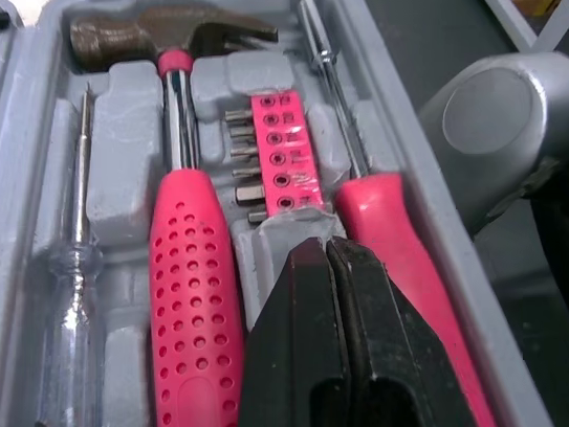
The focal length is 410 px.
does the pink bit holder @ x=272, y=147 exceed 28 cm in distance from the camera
No.

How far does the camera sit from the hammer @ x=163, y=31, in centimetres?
The z-distance from the camera to the hammer @ x=163, y=31 is 14.9 cm.

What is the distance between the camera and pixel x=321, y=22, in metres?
The distance between the lens and pixel x=321, y=22 is 0.159 m.

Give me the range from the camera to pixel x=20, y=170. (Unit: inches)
From where the picture was taken, pixel x=20, y=170 is about 4.5 in away.

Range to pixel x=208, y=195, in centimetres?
From where the picture was taken, pixel x=208, y=195 is about 11.7 cm away.

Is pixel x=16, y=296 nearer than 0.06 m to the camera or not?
No.

